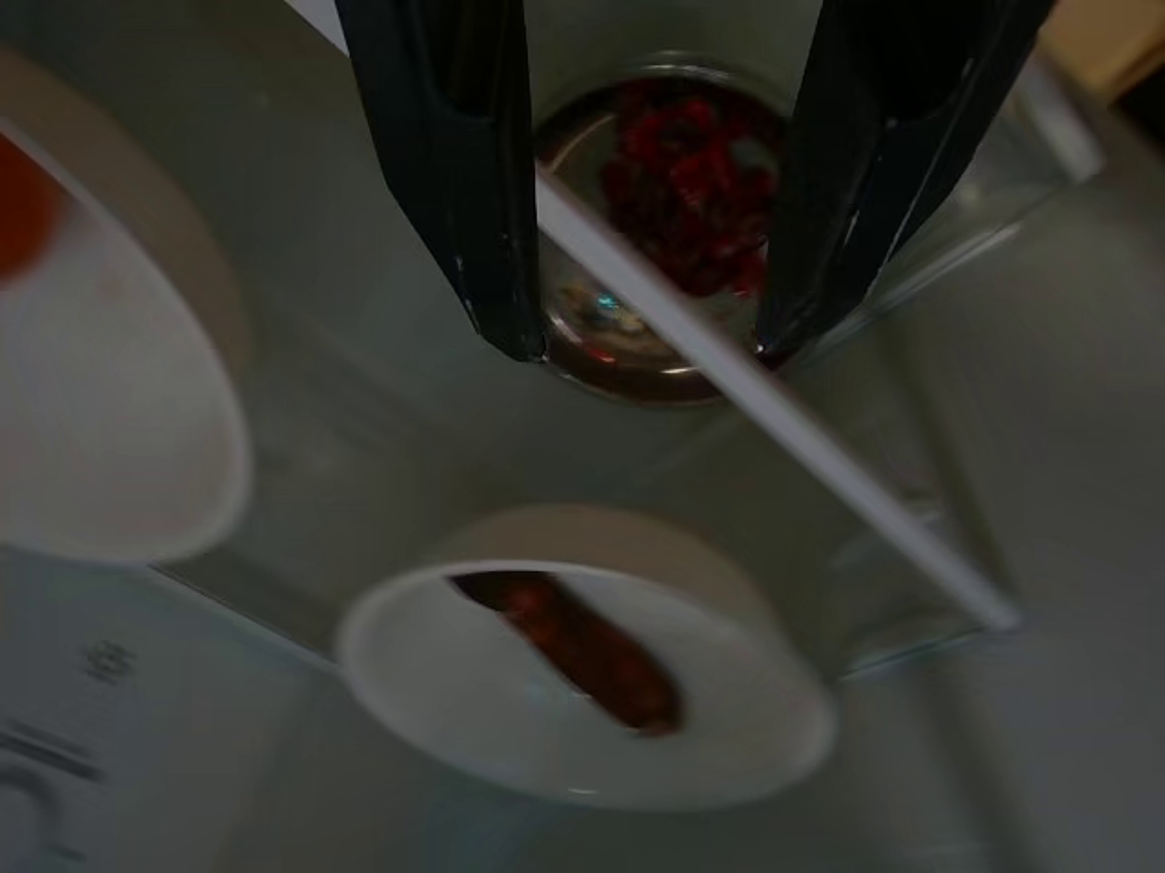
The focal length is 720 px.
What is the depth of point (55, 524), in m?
0.196
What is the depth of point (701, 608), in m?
0.199
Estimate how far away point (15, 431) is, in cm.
18.7
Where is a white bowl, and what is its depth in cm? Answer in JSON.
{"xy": [434, 662], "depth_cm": 25.9}
